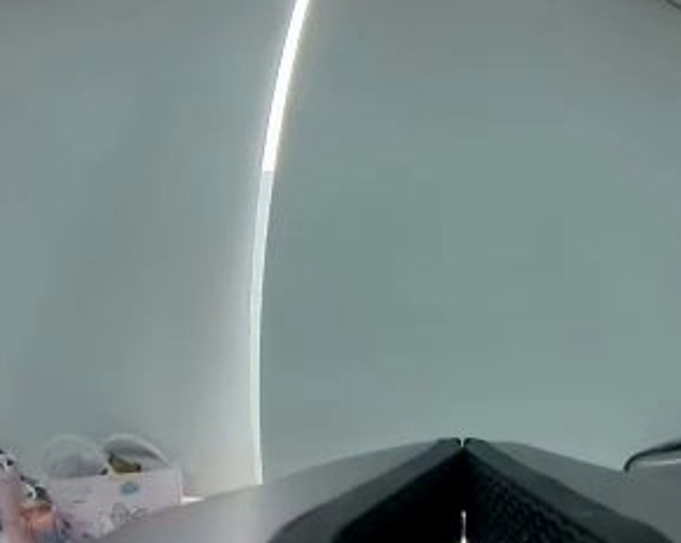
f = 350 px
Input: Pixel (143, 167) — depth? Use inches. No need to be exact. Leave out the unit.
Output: 38
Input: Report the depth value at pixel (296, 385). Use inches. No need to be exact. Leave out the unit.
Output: 35
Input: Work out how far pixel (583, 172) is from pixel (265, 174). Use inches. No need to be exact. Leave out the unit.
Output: 37
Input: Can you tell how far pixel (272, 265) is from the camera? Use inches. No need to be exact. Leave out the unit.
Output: 35
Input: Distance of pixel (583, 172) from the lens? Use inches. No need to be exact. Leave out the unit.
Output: 35
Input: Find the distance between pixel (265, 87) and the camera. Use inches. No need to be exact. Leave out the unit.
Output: 38
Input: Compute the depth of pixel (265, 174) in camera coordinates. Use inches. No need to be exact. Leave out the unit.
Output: 37
